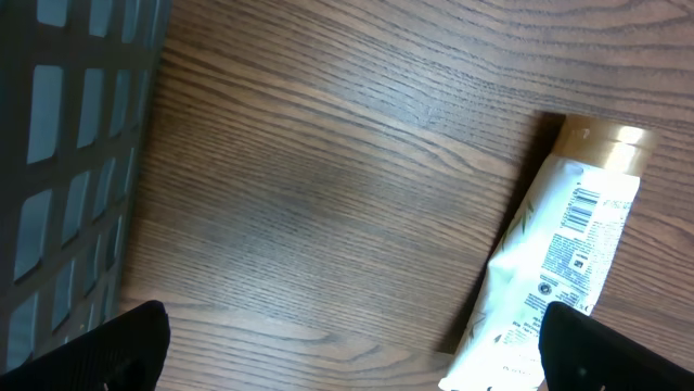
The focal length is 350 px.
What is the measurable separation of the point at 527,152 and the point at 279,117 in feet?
0.547

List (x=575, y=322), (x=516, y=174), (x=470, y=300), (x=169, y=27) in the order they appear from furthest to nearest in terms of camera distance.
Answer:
(x=470, y=300), (x=516, y=174), (x=169, y=27), (x=575, y=322)

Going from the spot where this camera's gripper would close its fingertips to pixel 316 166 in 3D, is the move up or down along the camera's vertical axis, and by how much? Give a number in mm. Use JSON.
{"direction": "up", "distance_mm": 53}

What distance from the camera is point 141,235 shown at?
232 millimetres

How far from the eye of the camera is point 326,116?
22.1 cm

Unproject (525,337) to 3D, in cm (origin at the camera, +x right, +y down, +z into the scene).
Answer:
(12.3, 9.8, 24.4)

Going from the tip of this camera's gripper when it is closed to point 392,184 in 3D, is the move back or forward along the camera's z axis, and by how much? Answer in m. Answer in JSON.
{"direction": "forward", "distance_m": 0.142}

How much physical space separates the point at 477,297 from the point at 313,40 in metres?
0.214

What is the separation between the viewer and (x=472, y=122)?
0.229m

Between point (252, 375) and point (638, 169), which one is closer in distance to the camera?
point (638, 169)

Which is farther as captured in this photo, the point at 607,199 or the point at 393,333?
the point at 393,333

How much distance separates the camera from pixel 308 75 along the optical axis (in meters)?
0.213

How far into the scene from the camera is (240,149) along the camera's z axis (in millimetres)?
222

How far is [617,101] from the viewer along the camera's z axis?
0.766 feet

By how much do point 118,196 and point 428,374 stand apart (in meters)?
0.257

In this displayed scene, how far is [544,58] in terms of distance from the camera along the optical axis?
8.72 inches

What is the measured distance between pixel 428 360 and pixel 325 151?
18.6 cm

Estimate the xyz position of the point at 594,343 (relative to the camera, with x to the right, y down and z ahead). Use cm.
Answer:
(5.0, 3.0, 7.1)

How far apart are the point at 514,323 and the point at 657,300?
0.139m

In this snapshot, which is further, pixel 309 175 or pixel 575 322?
pixel 309 175

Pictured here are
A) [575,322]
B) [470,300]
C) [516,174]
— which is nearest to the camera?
[575,322]

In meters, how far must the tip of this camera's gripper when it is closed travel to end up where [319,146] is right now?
0.147

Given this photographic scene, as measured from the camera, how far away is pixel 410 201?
0.791 feet

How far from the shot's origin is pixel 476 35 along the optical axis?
21.4 centimetres

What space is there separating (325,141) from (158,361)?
15.8 cm

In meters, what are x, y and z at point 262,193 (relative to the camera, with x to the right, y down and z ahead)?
(-0.056, -0.002, 0.231)

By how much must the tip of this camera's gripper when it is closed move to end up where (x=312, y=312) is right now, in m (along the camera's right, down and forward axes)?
(-0.026, 0.051, 0.164)
